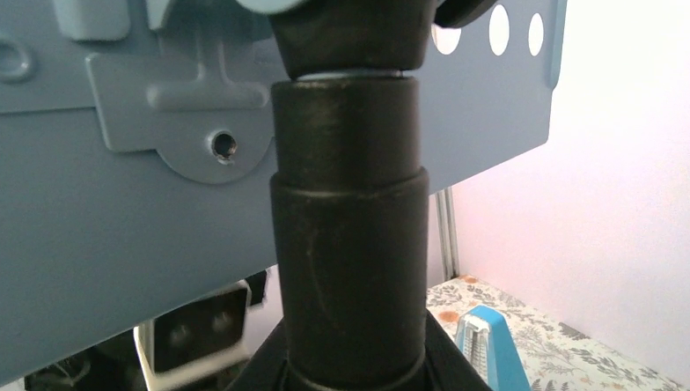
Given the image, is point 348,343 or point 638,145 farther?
point 638,145

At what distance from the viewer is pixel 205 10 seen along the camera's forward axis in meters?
0.08

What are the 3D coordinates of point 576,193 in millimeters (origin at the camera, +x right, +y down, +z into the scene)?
(379, -4, 607)

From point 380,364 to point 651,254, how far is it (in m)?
0.63

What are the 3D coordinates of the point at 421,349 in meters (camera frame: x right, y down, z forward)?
(0.014, 0.029, 0.069)

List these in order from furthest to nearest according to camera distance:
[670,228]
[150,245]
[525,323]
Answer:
[525,323], [670,228], [150,245]

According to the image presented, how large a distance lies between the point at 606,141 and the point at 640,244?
0.16 m

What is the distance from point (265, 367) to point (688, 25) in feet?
1.93

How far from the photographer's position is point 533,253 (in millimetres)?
722

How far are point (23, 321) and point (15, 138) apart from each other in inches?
1.33

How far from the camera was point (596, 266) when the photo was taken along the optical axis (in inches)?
23.75

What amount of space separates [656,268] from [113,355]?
0.65 metres

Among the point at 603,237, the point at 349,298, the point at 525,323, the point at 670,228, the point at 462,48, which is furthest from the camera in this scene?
the point at 525,323

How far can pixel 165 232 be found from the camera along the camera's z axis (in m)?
0.08

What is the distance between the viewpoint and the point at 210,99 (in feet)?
0.27

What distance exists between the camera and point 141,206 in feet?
0.26

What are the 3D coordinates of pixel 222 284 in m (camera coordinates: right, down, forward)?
(-0.030, 0.022, 0.094)

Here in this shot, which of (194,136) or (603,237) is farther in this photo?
(603,237)

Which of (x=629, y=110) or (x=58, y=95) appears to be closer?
(x=58, y=95)

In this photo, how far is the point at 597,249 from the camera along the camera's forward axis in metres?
0.59

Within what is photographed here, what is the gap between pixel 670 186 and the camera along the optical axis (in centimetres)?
47.7

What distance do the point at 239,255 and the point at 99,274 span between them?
0.097ft

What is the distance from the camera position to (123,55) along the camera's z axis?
71mm
